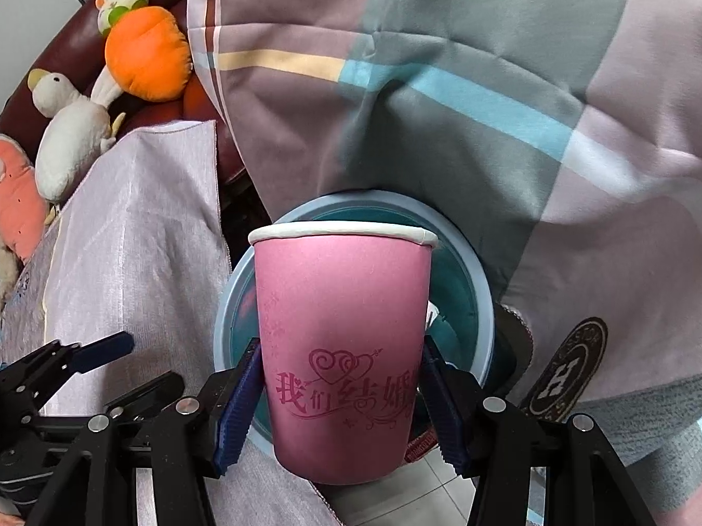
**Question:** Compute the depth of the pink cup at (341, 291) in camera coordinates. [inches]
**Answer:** about 3.4 in

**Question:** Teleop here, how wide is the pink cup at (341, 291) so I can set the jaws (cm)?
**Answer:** about 5.2 cm

